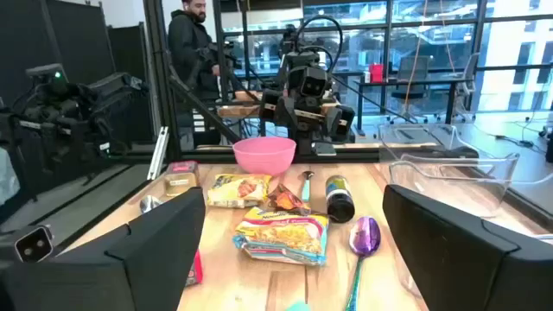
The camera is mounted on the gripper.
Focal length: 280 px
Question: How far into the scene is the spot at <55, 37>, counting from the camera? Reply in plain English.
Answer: Approximately 262 cm.

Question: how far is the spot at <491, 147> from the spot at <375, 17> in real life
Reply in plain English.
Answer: 233 cm or so.

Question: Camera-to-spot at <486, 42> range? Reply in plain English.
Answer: Around 405 cm.

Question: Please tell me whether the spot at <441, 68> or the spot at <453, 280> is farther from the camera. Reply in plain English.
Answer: The spot at <441, 68>, I'd say.

